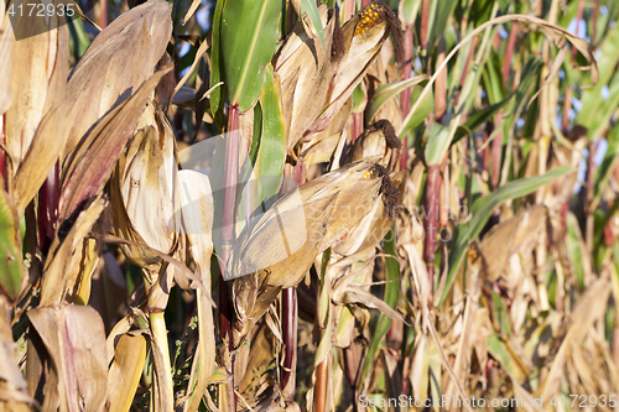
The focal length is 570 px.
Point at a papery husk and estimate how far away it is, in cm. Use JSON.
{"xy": [298, 236], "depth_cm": 63.5}
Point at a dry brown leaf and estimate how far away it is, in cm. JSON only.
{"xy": [104, 150], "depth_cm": 57.8}
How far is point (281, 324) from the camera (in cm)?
74.9
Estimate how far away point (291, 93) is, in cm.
68.3
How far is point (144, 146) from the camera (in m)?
0.587
